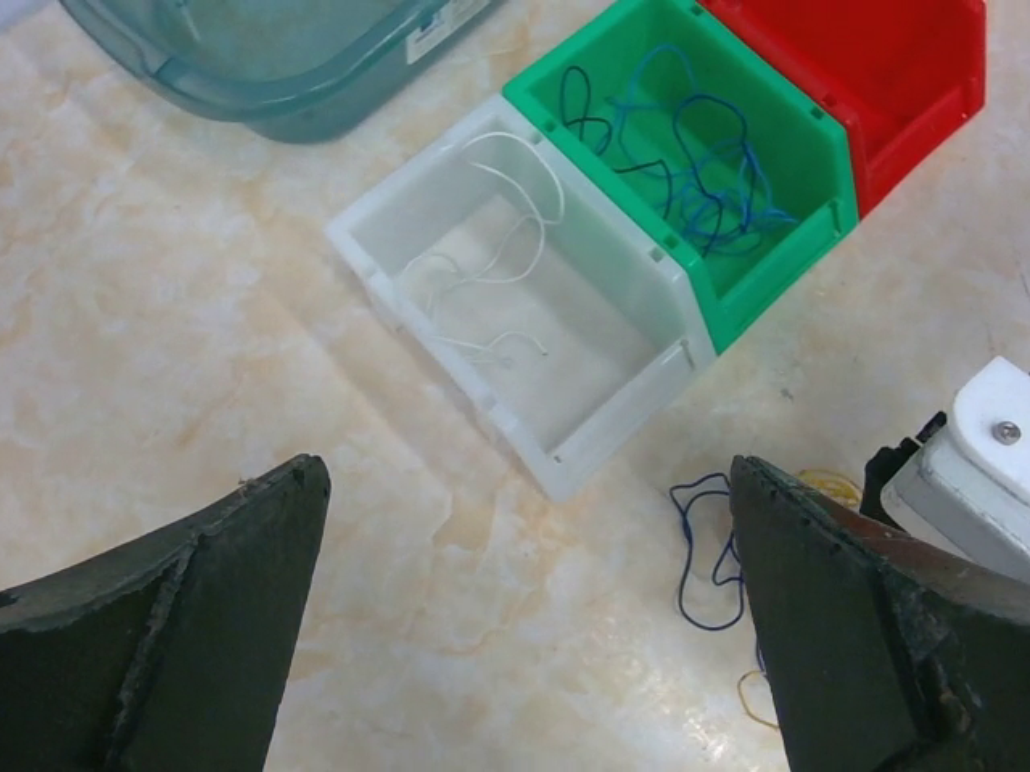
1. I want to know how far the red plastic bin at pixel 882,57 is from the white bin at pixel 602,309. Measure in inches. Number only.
9.6
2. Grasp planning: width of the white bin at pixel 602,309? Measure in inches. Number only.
4.7
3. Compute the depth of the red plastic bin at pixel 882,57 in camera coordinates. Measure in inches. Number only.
17.2
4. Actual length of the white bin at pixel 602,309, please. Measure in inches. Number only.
7.2
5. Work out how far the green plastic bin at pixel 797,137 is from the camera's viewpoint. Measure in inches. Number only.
14.9
